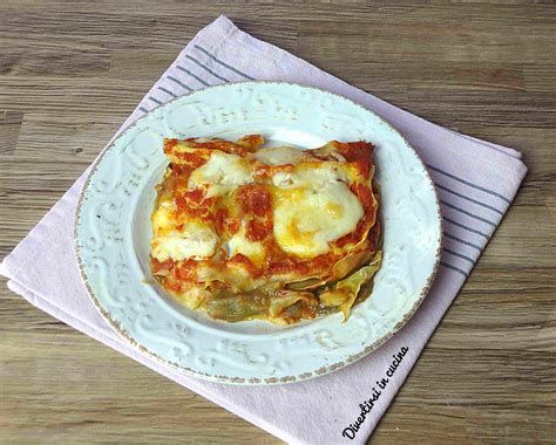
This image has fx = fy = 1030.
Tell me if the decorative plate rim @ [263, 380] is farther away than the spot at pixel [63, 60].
Nope
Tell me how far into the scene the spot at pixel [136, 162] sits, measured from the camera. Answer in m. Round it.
Its depth is about 0.76 metres.
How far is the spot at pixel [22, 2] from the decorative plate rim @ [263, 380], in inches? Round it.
approx 19 inches
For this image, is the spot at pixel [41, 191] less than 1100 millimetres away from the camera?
Yep
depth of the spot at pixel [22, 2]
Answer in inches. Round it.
Maybe 37 inches.
